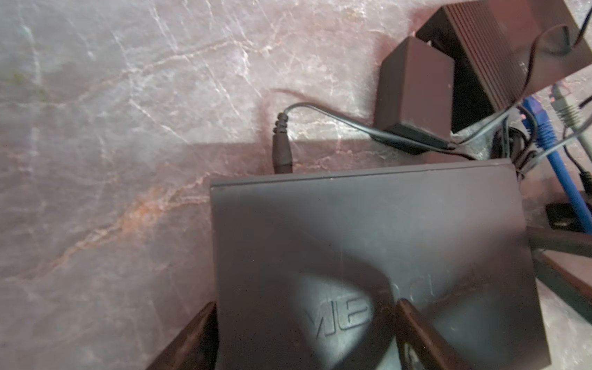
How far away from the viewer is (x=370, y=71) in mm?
142

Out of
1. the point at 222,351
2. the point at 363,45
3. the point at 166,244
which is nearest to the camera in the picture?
the point at 222,351

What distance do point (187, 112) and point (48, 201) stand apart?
58 millimetres

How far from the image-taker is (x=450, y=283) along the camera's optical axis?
105 millimetres

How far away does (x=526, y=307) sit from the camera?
0.388 ft

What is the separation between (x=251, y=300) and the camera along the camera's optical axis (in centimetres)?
8.2

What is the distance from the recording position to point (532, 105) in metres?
0.151

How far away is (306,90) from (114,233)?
10.6 centimetres

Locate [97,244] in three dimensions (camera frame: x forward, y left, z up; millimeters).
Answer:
(94, 75, -21)

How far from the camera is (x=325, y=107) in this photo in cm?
13.0

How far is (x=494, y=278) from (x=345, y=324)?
0.275 feet

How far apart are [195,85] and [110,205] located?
0.193 ft

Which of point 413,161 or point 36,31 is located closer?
point 36,31

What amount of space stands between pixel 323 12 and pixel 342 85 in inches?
1.71

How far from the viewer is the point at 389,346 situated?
9.4cm

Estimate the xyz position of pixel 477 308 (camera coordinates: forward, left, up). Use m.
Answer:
(0.108, -0.086, -0.054)

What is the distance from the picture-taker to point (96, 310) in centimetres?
9.1

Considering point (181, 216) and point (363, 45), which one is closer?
point (181, 216)

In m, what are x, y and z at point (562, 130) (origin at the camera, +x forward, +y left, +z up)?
(0.199, -0.240, 0.046)

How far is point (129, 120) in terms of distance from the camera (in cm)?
10.2

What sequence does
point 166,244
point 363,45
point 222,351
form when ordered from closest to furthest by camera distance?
point 222,351, point 166,244, point 363,45

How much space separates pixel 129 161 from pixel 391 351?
0.129 meters

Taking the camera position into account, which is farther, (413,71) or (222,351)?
(413,71)
